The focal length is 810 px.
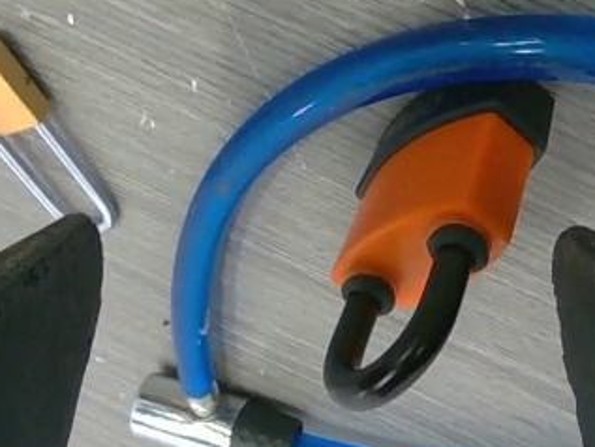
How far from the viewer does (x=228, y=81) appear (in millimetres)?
196

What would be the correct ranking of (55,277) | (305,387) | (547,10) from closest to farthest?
(55,277)
(547,10)
(305,387)

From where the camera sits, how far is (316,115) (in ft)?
0.60

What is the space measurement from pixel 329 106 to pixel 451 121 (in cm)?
3.1

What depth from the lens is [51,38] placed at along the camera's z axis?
0.21 metres

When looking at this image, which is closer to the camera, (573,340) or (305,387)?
(573,340)

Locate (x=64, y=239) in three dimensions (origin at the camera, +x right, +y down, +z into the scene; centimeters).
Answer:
(-3.7, 0.2, 13.1)

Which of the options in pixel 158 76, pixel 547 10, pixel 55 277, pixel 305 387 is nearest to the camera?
pixel 55 277

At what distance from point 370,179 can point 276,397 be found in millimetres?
154

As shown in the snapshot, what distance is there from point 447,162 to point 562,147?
38mm

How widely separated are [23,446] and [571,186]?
0.12m

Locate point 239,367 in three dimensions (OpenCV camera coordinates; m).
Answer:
(-0.020, 0.051, 0.298)

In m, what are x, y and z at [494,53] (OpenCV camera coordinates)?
(0.038, -0.033, 0.154)

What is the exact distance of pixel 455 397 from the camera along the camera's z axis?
0.26 metres

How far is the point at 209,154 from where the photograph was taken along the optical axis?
219 mm

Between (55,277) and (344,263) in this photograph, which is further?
(344,263)

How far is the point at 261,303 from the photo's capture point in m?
0.26

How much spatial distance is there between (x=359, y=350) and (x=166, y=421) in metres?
0.17

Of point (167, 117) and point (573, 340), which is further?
point (167, 117)

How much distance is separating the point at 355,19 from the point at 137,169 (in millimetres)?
92

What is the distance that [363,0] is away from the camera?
0.17 metres

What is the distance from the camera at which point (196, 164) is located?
0.735 ft

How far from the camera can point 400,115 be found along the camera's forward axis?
0.17 metres
